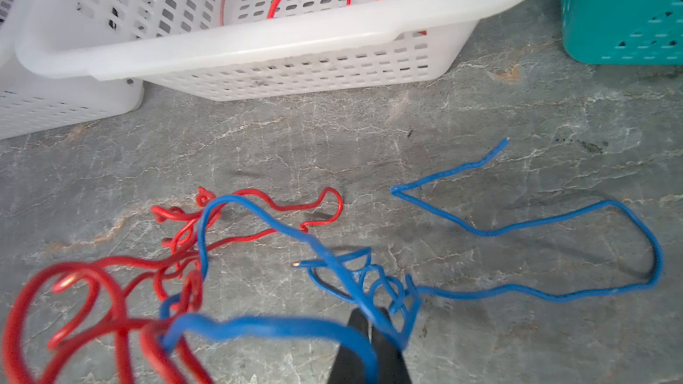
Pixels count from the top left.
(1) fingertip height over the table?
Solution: 3.4 inches
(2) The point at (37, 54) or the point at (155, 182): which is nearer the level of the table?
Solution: the point at (155, 182)
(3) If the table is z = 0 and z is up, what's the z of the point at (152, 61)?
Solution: 4.1 inches
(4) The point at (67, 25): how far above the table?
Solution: 3.8 inches
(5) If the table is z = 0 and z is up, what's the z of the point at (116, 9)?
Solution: 3.0 inches
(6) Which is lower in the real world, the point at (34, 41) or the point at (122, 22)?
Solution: the point at (122, 22)
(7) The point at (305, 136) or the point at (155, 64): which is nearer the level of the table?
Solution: the point at (305, 136)
